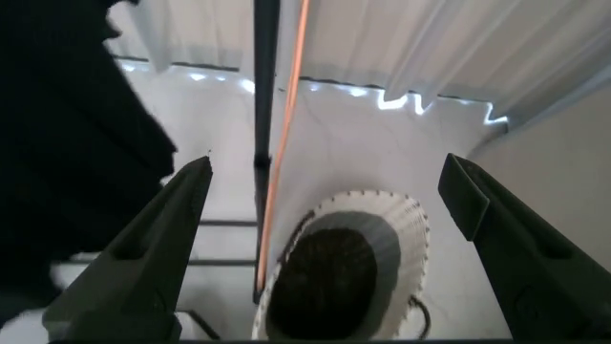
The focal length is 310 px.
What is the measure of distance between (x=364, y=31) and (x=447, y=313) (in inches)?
42.51

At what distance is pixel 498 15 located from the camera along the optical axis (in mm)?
986

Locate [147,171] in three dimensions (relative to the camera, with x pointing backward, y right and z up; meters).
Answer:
(-0.635, -0.325, 0.008)

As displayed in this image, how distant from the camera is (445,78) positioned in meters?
1.28

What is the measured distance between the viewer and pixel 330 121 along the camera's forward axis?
1.36 m

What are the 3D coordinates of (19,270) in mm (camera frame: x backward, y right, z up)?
(-410, -383, -128)

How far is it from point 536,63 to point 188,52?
4.541ft

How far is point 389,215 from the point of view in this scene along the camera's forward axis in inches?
35.07

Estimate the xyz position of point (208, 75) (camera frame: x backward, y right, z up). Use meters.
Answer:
(-1.356, -0.425, 0.440)

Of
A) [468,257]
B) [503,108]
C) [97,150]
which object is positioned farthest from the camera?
[503,108]

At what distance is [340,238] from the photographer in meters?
1.08

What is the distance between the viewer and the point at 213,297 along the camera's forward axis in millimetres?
1055

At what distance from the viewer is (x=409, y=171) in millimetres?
1335

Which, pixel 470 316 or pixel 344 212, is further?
pixel 470 316

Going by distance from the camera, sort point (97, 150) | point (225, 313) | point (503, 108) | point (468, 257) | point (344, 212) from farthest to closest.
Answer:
point (503, 108) → point (468, 257) → point (225, 313) → point (344, 212) → point (97, 150)

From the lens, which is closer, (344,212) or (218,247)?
(344,212)

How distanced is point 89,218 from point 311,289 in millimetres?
766

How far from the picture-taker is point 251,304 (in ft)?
3.48

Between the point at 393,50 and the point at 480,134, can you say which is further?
the point at 480,134

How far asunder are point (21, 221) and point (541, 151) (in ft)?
4.61

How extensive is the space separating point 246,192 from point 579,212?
1.11 metres

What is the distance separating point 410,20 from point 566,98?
0.60 m

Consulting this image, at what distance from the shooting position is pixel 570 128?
1.01 metres
